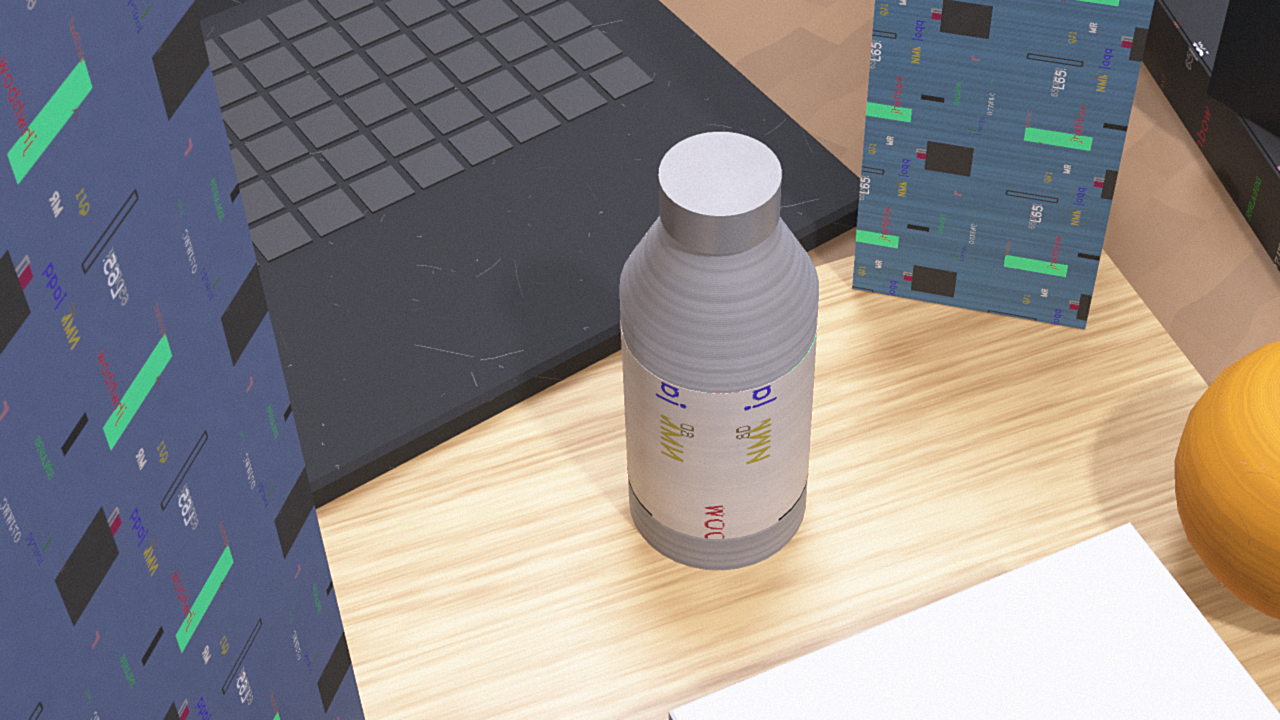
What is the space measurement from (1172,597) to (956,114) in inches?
6.38

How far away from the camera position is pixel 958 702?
464 mm

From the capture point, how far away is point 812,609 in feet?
1.830

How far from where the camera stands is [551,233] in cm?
64.3

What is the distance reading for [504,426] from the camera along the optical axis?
605 millimetres

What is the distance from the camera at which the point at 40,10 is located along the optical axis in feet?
0.943

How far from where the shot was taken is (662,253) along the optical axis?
1.636 ft

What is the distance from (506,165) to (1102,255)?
0.197 m

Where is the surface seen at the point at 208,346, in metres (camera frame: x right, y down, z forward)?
(-0.079, -0.002, 0.365)

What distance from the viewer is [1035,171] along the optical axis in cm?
58.2

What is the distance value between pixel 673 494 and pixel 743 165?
103 mm

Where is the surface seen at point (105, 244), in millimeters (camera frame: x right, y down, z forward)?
(-85, -18, 320)

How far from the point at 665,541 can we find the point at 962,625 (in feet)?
0.369

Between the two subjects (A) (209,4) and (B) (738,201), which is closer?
(B) (738,201)

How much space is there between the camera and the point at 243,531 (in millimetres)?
399

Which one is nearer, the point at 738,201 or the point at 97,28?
the point at 97,28

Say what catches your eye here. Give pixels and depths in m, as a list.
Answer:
- bottle (718,359): 0.501 m

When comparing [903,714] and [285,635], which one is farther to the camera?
[903,714]
